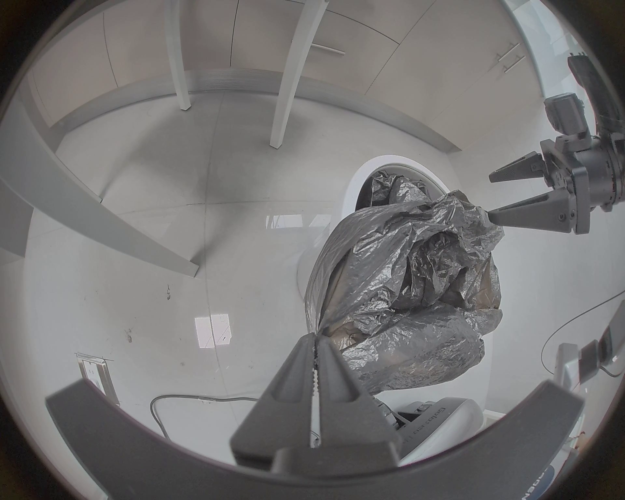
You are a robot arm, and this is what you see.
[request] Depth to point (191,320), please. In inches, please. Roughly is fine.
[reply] 10 in
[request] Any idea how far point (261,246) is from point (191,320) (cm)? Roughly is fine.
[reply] 20 cm
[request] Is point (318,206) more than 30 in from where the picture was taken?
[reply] nope
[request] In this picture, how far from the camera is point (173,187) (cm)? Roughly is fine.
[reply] 30 cm
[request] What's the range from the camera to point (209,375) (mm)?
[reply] 240 mm
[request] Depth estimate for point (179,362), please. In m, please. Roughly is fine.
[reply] 0.23 m
